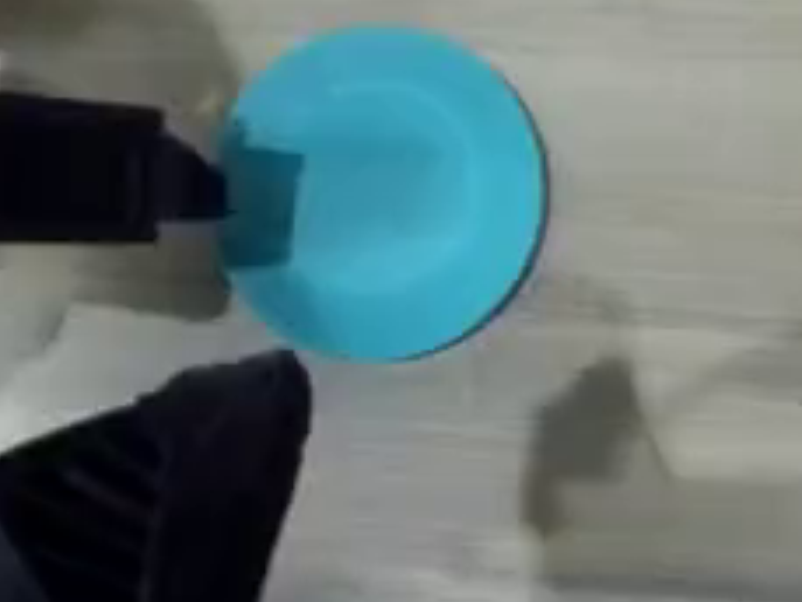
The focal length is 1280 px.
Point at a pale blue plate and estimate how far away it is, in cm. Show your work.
Pixel: (383, 152)
Edge pixels: (383, 29), (383, 358)
Apparent size = 358 - 29 = 329 px
Actual size ≈ 11.2 cm
Depth = focal length * actual size / apparent size = 1280 * 11.2 / 329 = 43.6 cm
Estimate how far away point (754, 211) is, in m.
0.430
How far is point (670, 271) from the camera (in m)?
0.430
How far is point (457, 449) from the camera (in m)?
0.430
